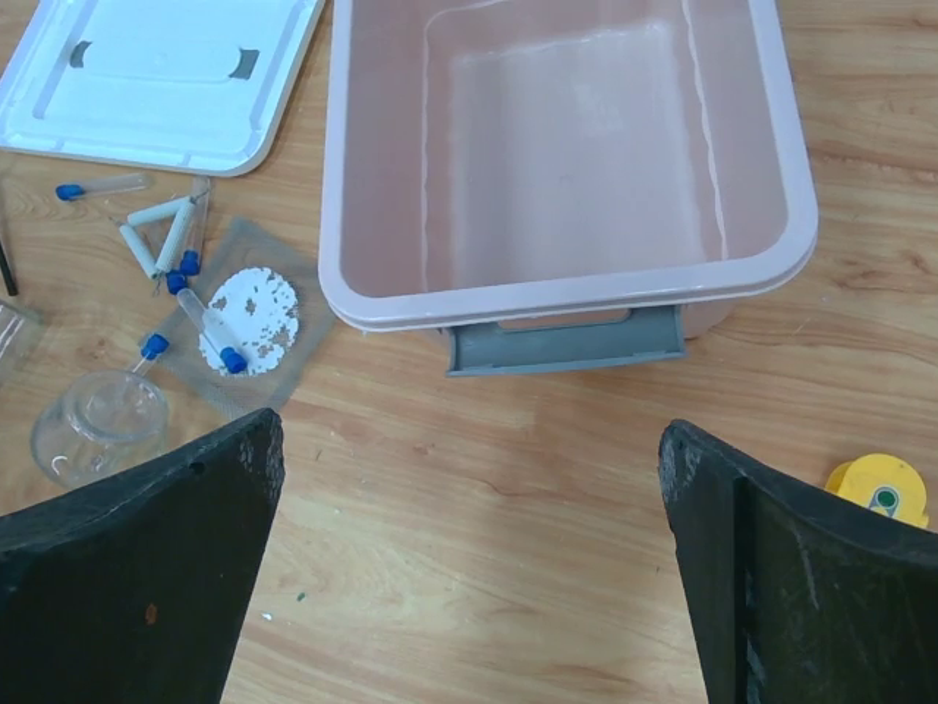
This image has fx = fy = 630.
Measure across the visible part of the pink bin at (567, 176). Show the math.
Physical size ≈ 21.4 cm
Opposite edges: (324, 187), (812, 187)
Size in the image = 812 − 324 = 488 px
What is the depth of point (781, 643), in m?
0.08
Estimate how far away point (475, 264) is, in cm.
43.0
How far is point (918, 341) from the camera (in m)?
0.36
